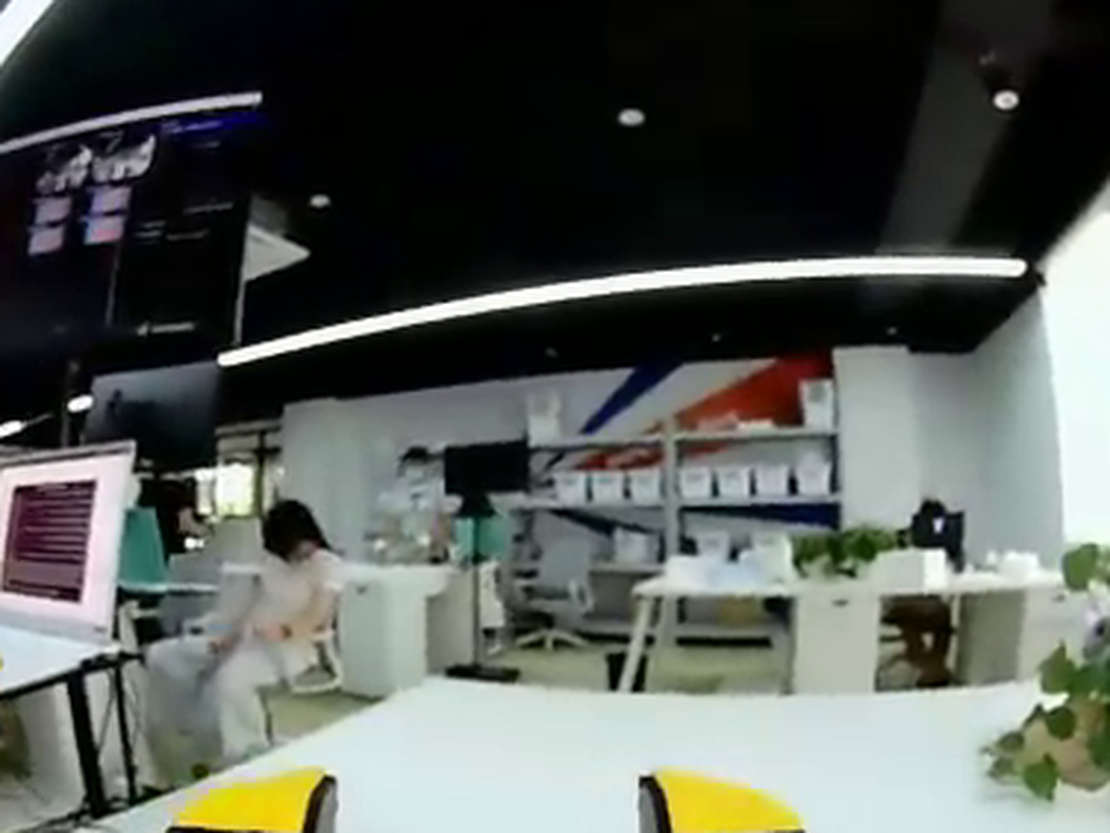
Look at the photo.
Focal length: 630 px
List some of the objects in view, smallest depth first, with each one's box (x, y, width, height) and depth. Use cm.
- computer monitor: [85, 362, 136, 109], 178.2 cm
- white desk: [618, 565, 448, 127], 249.3 cm
- green potted plant: [792, 527, 112, 53], 292.4 cm
- computer monitor: [445, 439, 85, 64], 435.9 cm
- white storage bin: [795, 456, 38, 41], 477.4 cm
- white storage bin: [801, 380, 35, 50], 479.5 cm
- white storage bin: [754, 465, 38, 32], 493.4 cm
- white storage bin: [715, 465, 39, 35], 508.3 cm
- white storage bin: [677, 465, 38, 38], 520.6 cm
- office chair: [512, 536, 83, 115], 537.8 cm
- white storage bin: [627, 468, 35, 35], 539.6 cm
- white storage bin: [589, 471, 38, 32], 555.2 cm

